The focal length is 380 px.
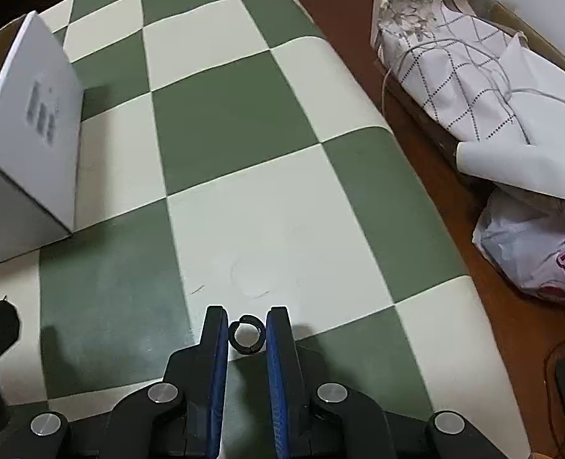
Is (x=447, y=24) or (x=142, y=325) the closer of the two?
(x=142, y=325)

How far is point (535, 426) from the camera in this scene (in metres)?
0.441

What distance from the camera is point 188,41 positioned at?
225mm

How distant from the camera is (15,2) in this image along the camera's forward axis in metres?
1.473

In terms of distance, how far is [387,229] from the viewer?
0.150m

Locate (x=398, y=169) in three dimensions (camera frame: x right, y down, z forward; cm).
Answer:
(5.2, -2.6, 16.3)

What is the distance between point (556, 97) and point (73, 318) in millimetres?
653

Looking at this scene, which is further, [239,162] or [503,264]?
[503,264]

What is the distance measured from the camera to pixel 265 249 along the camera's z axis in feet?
0.502

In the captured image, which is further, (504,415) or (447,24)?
(447,24)

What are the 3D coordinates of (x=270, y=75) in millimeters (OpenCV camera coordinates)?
(-5, -84, 198)

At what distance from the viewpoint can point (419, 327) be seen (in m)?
0.132

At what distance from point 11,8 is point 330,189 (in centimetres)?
230.4

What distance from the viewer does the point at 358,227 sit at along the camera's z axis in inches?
6.01

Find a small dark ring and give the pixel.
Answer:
[247, 333]

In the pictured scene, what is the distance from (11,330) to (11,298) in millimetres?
45

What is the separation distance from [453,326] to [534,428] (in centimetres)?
53.1

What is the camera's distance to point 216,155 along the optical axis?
178 millimetres
